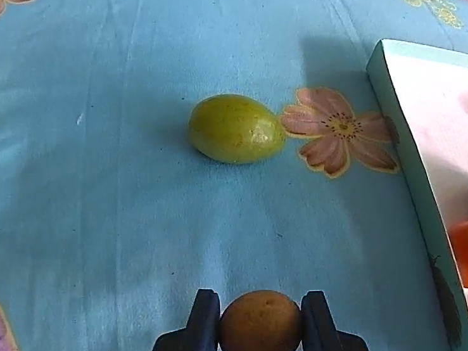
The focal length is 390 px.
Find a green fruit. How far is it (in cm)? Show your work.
Pixel: (229, 128)
Edge pixels: (188, 128), (282, 128)
Apparent size = 282 - 188 = 94 px
True size ~ 5.1 cm
Distance from the camera = focal length * true size / apparent size = 390 * 5.1 / 94 = 21.2 cm
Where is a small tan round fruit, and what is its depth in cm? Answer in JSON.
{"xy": [261, 325], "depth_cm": 10.8}
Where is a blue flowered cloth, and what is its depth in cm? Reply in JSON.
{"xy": [4, 242], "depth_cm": 16.8}
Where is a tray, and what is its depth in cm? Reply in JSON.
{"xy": [465, 116], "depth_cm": 27.5}
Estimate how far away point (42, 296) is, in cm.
16.0
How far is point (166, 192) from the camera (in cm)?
20.1
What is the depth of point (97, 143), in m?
0.208
